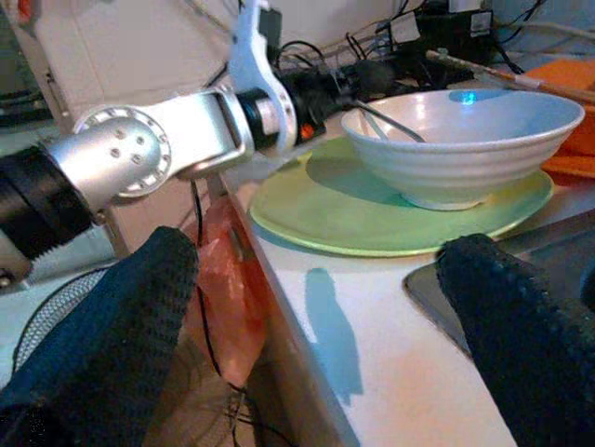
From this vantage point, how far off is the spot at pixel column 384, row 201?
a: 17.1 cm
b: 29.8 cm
b
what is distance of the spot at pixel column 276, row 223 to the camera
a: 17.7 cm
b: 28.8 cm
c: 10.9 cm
b
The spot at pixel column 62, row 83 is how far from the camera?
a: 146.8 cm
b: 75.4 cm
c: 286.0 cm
b
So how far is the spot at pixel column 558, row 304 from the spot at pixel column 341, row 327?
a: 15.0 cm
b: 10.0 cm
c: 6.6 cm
a
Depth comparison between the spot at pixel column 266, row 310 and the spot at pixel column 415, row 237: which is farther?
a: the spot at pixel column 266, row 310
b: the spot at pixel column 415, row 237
a
